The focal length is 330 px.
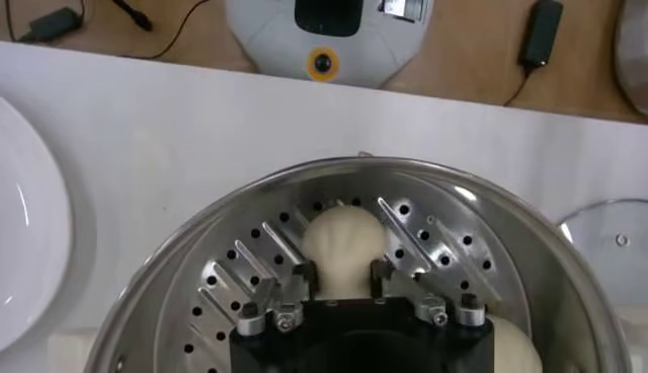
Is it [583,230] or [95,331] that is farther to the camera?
[583,230]

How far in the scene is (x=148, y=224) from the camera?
37.6 centimetres

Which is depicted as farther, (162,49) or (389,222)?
(162,49)

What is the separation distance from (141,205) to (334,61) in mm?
669

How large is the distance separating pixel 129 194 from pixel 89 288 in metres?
0.117

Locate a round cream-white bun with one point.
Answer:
(342,239)

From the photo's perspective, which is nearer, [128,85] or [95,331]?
[95,331]

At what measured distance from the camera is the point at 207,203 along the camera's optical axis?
38.0cm

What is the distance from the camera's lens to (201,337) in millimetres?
237

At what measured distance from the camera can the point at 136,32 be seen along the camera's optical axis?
3.354ft

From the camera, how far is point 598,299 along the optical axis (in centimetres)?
20.0

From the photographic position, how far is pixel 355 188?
0.779 feet

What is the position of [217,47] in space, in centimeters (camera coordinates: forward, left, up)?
(103.7, 34.2, 45.4)

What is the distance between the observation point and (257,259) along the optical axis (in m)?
0.238

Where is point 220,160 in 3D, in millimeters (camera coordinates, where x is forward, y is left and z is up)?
(378, 121, 36)

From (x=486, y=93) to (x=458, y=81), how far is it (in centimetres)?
11.0

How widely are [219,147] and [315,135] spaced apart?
0.110m

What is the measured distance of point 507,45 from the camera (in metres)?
1.131
